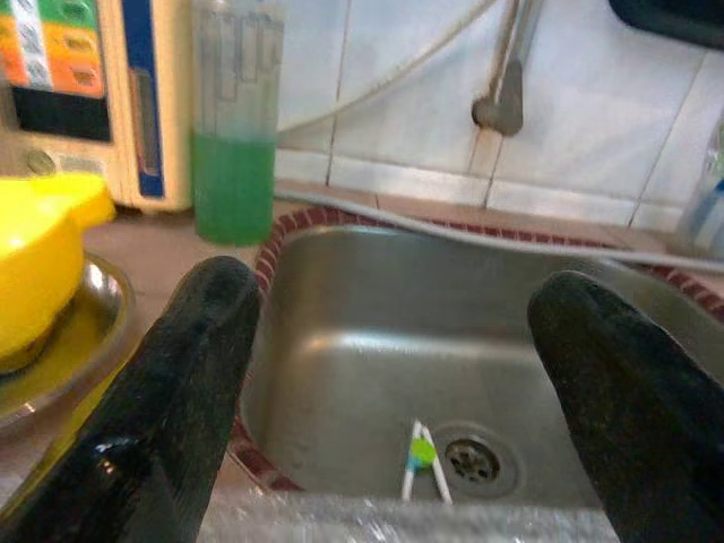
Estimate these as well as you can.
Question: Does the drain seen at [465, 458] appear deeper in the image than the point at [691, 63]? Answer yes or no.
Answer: No

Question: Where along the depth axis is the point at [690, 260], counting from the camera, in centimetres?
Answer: Maybe 46.0 cm.

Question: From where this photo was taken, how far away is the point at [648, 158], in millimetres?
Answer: It's about 528 mm away.

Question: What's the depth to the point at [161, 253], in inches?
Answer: Roughly 12.7 in from the viewpoint.

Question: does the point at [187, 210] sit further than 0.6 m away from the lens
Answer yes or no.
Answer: No

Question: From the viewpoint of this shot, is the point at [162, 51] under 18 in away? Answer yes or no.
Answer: Yes

